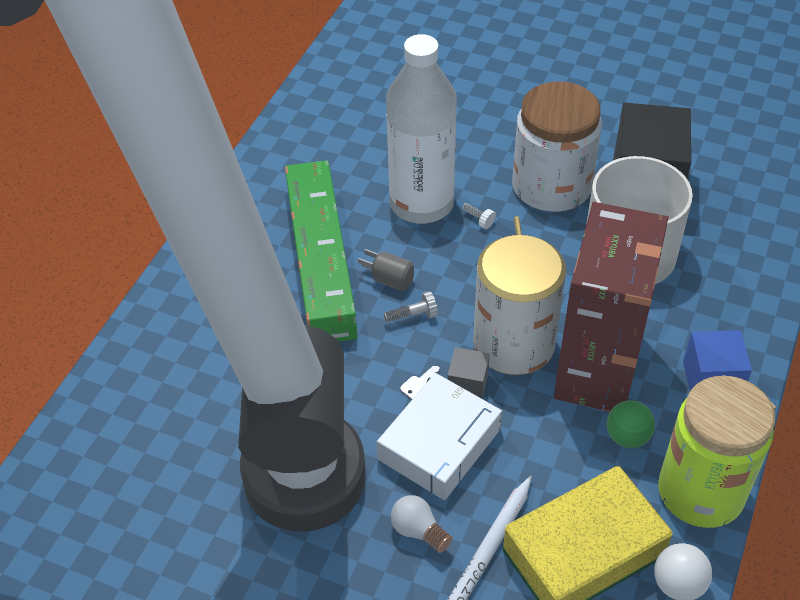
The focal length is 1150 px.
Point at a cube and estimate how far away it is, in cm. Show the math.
Location: (716, 356)
Edges: (683, 362), (746, 351)
Apparent size = √((746 - 683)² + (362 - 351)²) = 64 px
True size ≈ 5.6 cm
Depth = focal length · true size / apparent size = 1150 · 5.6 / 64 = 100.6 cm
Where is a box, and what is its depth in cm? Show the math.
Location: (320, 250)
Edges: (297, 255), (343, 249)
Apparent size = √((343 - 297)² + (255 - 249)²) = 46 px
True size ≈ 4.4 cm
Depth = focal length · true size / apparent size = 1150 · 4.4 / 46 = 110.0 cm
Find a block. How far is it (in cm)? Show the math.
Location: (469, 370)
Edges: (464, 388), (473, 350)
Apparent size = √((473 - 464)² + (388 - 350)²) = 39 px
True size ≈ 3.5 cm
Depth = focal length · true size / apparent size = 1150 · 3.5 / 39 = 103.2 cm
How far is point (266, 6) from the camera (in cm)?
242.8
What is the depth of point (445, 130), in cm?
105.7
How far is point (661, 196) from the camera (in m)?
1.10
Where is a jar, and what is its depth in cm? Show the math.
Location: (556, 146)
Edges: (549, 210), (563, 82)
Apparent size = √((563 - 549)² + (210 - 82)²) = 129 px
True size ≈ 12.4 cm
Depth = focal length · true size / apparent size = 1150 · 12.4 / 129 = 110.5 cm
